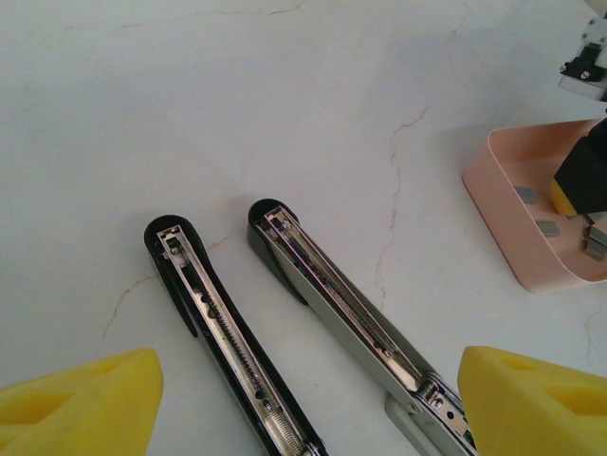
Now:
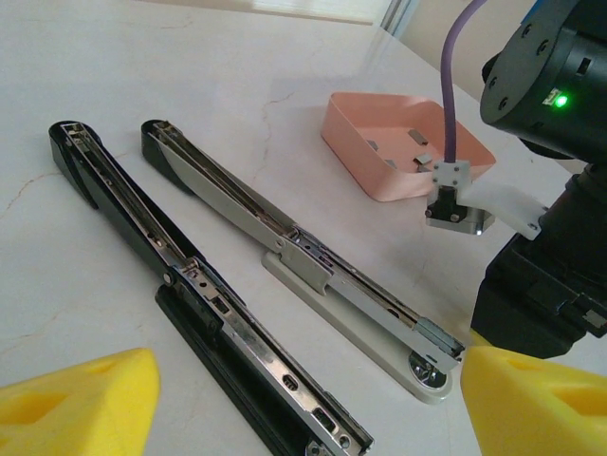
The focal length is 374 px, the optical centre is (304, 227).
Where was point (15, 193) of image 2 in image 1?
[111, 311]
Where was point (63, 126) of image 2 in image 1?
[159, 235]
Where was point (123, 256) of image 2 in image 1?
[226, 406]
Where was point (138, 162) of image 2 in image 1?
[243, 248]
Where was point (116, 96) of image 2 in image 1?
[217, 140]
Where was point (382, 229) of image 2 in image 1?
[536, 339]
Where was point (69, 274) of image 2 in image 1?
[168, 435]
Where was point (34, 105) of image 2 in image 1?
[129, 168]
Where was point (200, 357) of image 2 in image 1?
out of view
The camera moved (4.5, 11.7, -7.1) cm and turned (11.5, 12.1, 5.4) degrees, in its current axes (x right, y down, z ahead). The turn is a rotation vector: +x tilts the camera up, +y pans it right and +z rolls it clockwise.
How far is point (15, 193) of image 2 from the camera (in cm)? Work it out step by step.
Same point in image 1: (111, 311)
Lens distortion: small
With the camera's turn undone = (111, 311) rotated by (-11.5, -12.1, -5.4) degrees = (-10, 443)
Parallax in y = 443 − 193 = 250 px
Pixels from centre = 443 − 227 = 216 px
Depth = (focal length × move down − pixels from centre × move ahead) / parallax = (374 × 11.7 − 216 × (-7.1)) / 250 = (4375.8 − (-1533.6)) / 250 = 5909.4 / 250 = 23.6 cm
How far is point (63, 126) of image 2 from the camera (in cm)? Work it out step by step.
Same point in image 1: (159, 235)
Lens distortion: small
With the camera's turn undone = (159, 235) rotated by (-11.5, -12.1, -5.4) degrees = (57, 337)
Parallax in y = 337 − 126 = 211 px
Pixels from centre = 337 − 227 = 110 px
Depth = (focal length × move down − pixels from centre × move ahead) / parallax = (374 × 11.7 − 110 × (-7.1)) / 211 = (4375.8 − (-781)) / 211 = 5156.8 / 211 = 24.4 cm
